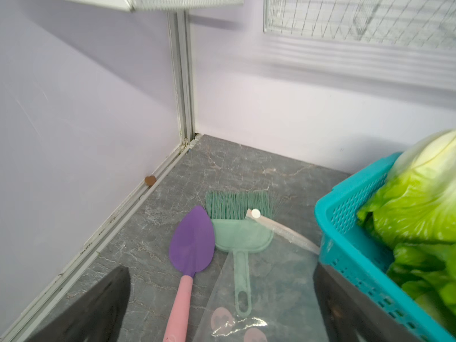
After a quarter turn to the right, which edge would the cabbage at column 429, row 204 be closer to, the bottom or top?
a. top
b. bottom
b
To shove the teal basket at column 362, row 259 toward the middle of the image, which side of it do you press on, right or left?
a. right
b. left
a
